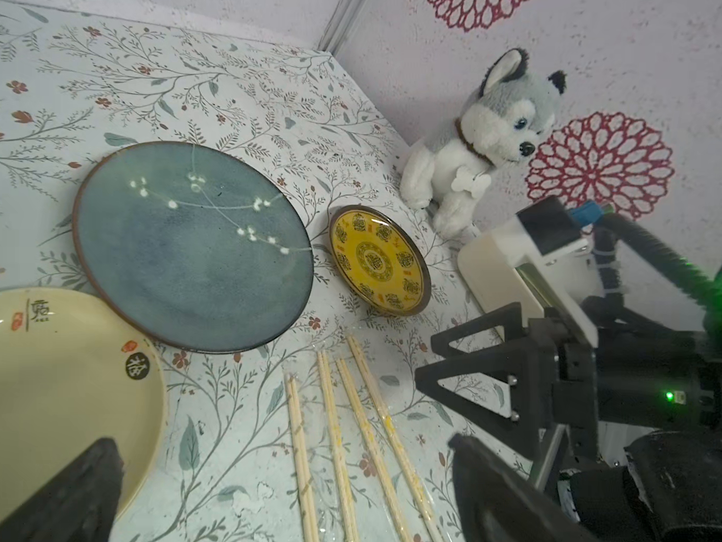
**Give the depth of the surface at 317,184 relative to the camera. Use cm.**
47.1 centimetres

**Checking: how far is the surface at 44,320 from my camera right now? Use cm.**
19.2 centimetres

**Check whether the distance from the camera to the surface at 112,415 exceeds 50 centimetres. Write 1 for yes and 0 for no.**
0

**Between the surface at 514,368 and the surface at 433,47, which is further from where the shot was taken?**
The surface at 433,47

